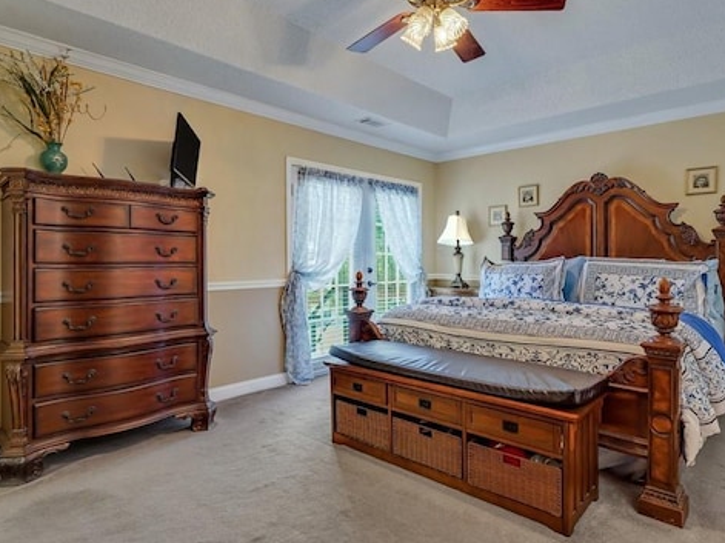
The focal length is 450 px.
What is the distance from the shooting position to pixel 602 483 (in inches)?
89.3

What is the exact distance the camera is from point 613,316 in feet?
9.05

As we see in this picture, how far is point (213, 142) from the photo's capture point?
3935 millimetres

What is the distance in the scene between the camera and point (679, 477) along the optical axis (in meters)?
2.12

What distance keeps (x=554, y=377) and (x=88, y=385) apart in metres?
2.64

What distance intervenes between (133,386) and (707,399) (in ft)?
10.9

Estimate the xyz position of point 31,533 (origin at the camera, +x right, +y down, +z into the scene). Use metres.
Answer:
(-1.44, 1.15, 2.18)

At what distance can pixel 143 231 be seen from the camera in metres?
3.05

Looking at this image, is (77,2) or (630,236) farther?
(630,236)

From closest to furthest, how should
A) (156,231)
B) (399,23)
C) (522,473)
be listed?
1. (522,473)
2. (399,23)
3. (156,231)

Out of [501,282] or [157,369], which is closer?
[157,369]

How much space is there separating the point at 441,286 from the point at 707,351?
11.5ft

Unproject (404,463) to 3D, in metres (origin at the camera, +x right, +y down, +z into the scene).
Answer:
(0.24, 1.08, 2.55)

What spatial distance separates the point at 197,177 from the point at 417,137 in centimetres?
239

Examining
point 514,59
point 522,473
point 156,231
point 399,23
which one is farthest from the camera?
point 514,59

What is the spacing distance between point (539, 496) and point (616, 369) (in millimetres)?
731

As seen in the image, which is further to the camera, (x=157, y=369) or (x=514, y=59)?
(x=514, y=59)

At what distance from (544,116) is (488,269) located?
5.17 feet

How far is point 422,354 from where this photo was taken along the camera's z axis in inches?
107

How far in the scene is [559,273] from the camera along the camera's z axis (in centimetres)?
397

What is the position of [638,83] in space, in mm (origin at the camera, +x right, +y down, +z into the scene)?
(2303, -1570, 3538)

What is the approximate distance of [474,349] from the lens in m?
2.79

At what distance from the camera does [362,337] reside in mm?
3294
